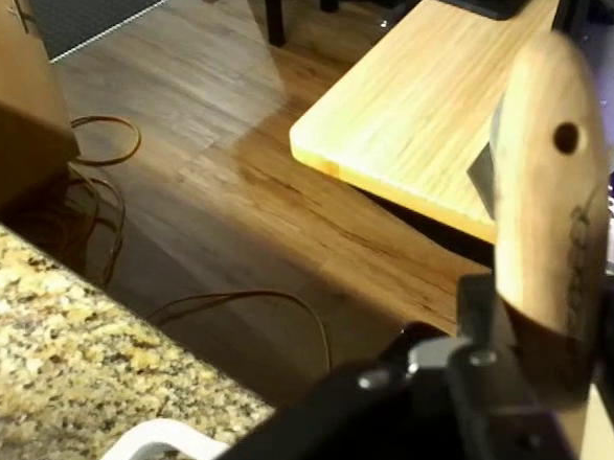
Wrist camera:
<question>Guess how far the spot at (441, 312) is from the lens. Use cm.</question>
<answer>Maybe 154.9 centimetres.</answer>
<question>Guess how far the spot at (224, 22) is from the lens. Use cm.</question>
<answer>Maybe 228.0 centimetres.</answer>
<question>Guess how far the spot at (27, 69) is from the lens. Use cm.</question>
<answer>Maybe 155.2 centimetres.</answer>
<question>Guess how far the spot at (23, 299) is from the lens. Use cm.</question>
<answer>Maybe 51.5 centimetres.</answer>
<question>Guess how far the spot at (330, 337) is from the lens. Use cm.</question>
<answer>Maybe 151.8 centimetres.</answer>
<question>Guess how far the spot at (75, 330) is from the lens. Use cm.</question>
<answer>Maybe 49.6 centimetres.</answer>
